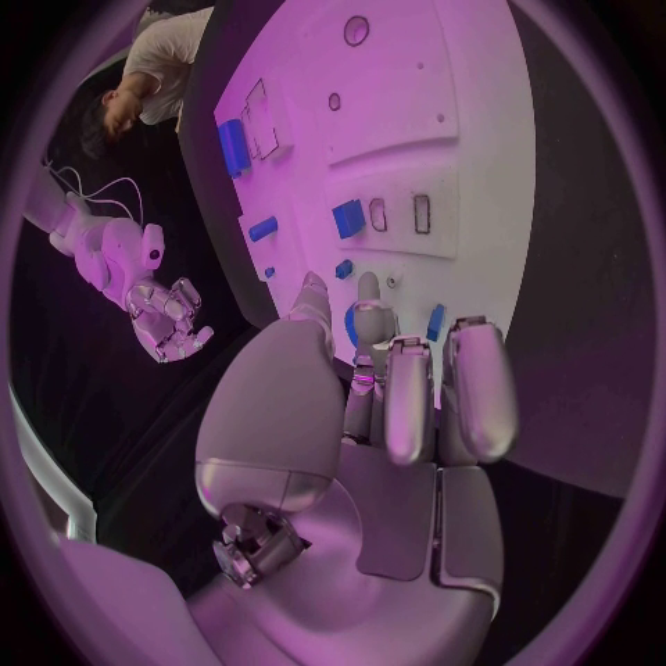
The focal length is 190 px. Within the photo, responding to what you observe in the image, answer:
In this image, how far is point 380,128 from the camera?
101 millimetres

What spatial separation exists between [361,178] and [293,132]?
3.52 inches

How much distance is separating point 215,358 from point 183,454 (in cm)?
47.1

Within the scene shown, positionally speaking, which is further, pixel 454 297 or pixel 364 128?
pixel 454 297

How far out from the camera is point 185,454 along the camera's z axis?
0.53 meters

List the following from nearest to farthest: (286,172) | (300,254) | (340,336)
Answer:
(286,172)
(300,254)
(340,336)

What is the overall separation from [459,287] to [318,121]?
16.2 cm

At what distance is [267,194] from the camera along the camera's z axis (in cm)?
21.4

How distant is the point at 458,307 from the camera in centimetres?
13.8

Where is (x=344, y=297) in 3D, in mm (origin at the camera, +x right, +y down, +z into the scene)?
(10, -34, 224)

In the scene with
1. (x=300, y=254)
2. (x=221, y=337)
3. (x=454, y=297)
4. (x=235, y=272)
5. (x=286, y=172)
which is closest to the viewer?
(x=454, y=297)

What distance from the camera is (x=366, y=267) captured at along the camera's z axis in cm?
18.0

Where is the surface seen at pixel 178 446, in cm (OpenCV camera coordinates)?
(-64.5, 37.0, 55.8)

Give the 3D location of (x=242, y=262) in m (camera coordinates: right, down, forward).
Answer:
(-0.203, -0.122, 0.370)

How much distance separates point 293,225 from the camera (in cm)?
20.6

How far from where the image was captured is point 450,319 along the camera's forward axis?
14.8 cm

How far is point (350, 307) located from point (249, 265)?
24.8cm

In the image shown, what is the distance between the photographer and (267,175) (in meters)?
0.20

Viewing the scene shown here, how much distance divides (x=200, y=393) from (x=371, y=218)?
0.94 meters

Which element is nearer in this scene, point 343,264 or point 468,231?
point 468,231

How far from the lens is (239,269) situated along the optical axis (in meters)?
0.40

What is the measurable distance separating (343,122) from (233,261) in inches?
14.73

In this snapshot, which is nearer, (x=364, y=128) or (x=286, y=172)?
(x=364, y=128)
